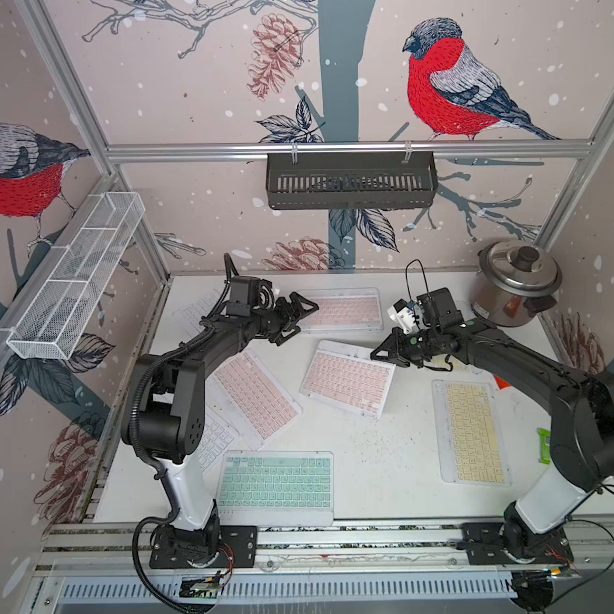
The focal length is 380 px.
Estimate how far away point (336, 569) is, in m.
0.728
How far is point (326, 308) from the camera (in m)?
1.122
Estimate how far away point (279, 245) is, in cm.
120.3
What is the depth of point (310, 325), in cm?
108.4
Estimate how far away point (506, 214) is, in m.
1.123
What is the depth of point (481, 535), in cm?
75.2
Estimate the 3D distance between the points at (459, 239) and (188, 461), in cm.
99.4
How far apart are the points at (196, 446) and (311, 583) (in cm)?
40.1
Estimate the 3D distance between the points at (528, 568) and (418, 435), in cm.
30.7
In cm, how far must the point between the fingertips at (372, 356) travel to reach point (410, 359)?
10.3
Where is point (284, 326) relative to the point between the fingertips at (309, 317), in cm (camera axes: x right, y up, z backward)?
-5.2, -1.7, 9.1
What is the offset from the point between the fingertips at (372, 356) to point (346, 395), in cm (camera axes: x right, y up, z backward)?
-6.0, -9.1, -0.4
